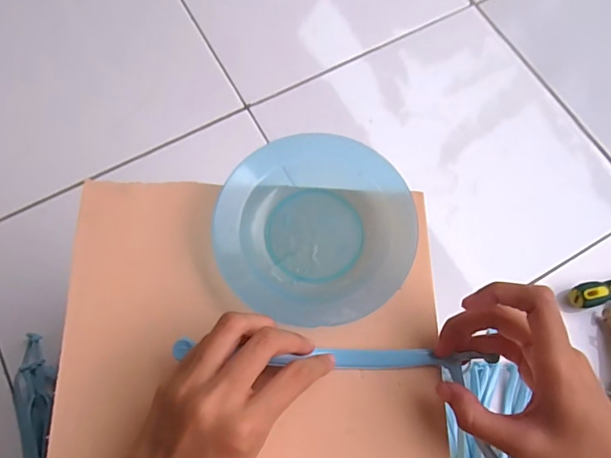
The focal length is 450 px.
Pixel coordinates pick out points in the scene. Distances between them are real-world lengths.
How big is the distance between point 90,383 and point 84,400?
10 mm

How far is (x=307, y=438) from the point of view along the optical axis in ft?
0.890

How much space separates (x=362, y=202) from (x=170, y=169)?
384 millimetres

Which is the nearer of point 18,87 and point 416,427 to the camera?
point 416,427

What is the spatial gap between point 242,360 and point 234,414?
0.085 feet

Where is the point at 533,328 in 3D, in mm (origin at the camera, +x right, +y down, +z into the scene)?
(119, 52, 231)

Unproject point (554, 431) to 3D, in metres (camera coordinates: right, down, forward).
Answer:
(0.124, 0.101, 0.220)

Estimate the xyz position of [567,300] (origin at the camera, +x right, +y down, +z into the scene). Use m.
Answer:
(0.314, 0.086, 0.528)

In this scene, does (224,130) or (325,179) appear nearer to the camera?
(325,179)

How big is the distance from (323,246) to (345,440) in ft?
0.407

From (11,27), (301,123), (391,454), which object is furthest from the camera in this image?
(301,123)

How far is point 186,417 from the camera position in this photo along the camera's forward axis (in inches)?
8.69

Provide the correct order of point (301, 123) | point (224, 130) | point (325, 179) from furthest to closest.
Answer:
point (301, 123), point (224, 130), point (325, 179)

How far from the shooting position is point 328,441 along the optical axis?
27.2 cm

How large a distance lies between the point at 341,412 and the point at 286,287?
85mm

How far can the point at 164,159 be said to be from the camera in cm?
61.3

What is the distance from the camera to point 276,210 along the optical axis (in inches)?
12.53

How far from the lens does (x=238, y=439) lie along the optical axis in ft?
0.701

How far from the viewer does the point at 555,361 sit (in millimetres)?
223

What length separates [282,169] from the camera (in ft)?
1.040

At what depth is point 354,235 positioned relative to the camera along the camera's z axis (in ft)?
1.021

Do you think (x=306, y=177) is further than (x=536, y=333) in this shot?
Yes

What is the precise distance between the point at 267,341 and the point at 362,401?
84mm
